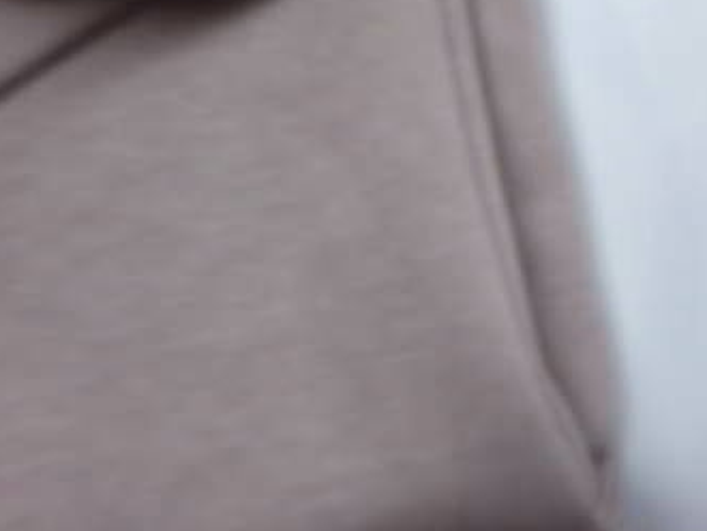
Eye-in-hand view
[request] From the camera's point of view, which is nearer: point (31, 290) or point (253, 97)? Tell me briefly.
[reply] Should be point (253, 97).
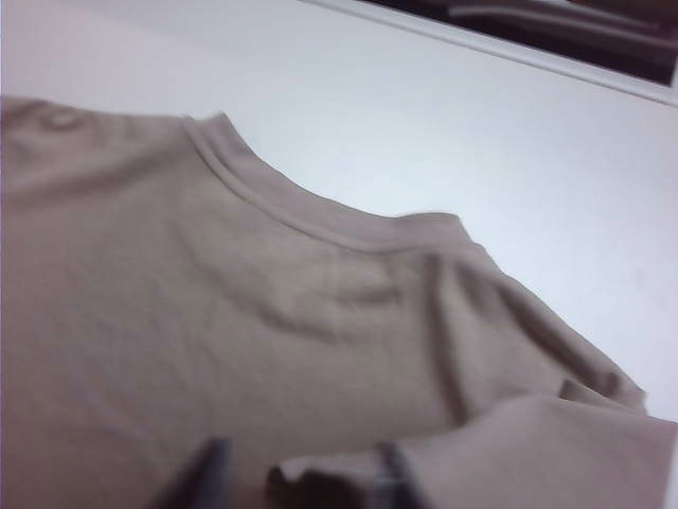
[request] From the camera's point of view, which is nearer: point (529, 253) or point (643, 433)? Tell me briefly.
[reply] Should be point (643, 433).
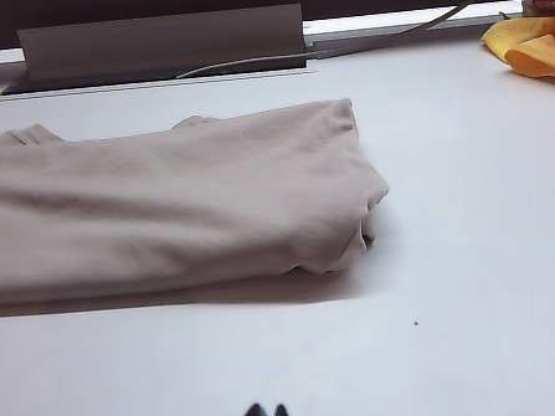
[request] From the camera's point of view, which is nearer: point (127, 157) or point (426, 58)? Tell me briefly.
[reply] Should be point (127, 157).
